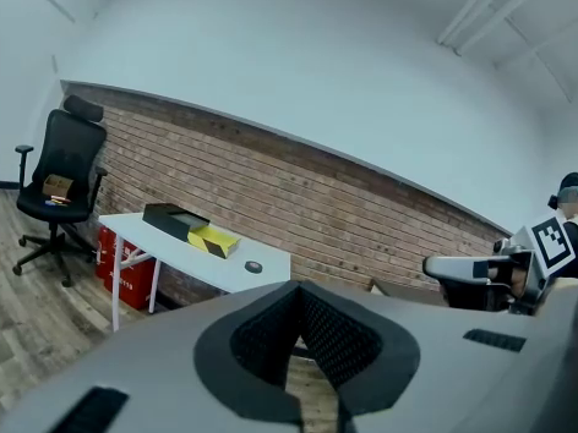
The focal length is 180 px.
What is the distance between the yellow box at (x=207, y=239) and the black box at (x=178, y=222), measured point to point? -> approx. 18.2 cm
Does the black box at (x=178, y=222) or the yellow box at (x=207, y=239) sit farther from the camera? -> the yellow box
